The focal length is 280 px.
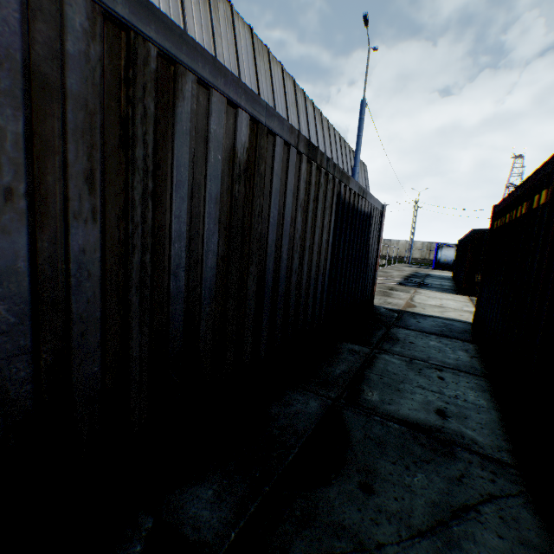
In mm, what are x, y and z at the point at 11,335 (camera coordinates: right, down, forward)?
(-1150, 253, 1200)

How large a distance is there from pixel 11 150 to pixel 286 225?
7.69 feet

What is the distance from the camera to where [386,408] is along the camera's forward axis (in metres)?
3.16

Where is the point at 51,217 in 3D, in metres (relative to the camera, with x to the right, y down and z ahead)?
(-1.05, -0.27, 1.28)

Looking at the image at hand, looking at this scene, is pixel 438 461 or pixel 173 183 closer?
pixel 173 183

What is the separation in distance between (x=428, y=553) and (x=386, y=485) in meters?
0.47

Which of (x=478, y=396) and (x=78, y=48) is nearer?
(x=78, y=48)

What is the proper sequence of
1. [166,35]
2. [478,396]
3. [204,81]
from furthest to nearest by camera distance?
[478,396] → [204,81] → [166,35]

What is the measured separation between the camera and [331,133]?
2208 cm

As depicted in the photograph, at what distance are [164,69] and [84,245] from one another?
1.15 m

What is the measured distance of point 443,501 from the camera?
202cm

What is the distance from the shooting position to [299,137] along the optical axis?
3.10 metres

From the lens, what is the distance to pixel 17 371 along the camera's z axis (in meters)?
1.24

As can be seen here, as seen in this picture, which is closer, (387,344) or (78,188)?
(78,188)

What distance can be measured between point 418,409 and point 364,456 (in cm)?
118

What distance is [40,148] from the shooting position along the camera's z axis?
122 cm

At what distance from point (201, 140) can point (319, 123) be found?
68.8 ft

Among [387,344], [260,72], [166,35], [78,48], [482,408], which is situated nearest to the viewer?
[78,48]

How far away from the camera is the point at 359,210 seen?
5.70 meters

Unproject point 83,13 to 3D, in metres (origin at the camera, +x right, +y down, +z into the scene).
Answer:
(-0.89, -1.21, 1.27)

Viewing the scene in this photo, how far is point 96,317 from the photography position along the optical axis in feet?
4.91

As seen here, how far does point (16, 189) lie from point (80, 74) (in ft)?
2.02

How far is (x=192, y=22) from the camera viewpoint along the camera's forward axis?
9.55 metres
